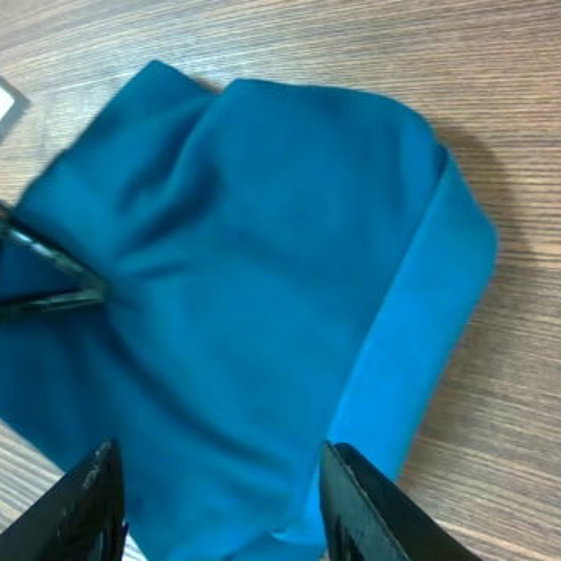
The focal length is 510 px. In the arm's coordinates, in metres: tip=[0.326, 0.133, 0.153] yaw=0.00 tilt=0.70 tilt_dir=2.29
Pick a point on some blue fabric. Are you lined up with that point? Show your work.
Blue fabric: pixel (264, 208)
Spot straight below the gripper: (389, 386)
Error right in the image ≈ -0.067 m
Error up in the image ≈ 0.086 m
Image right, in the arm's axes = (cos(yaw), sin(yaw)) = (cos(0.00), sin(0.00)) = (1.000, 0.000)
Image up, in the arm's axes = (-sin(yaw), cos(yaw)) = (0.000, 1.000)
Move = error right × image right + error up × image up = -0.067 × (1.000, 0.000) + 0.086 × (0.000, 1.000) = (-0.067, 0.086) m
Target = tip + move = (0.326, 0.133) + (-0.067, 0.086) = (0.259, 0.219) m
Distance to move = √((-0.067)² + 0.086²) = 0.109 m
Lined up (within 0.02 m)? 0.109 ≥ 0.02, so no
